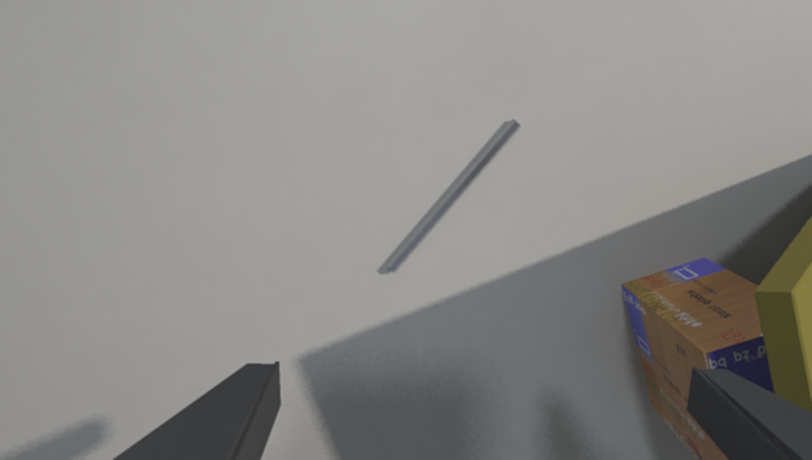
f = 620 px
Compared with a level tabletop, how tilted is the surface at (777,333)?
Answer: 48°
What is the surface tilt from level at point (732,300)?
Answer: 90°
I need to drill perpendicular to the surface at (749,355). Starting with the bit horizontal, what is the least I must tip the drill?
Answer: 90°
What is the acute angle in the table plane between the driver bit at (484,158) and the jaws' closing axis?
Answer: 51°
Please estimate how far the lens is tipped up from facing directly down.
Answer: 13°
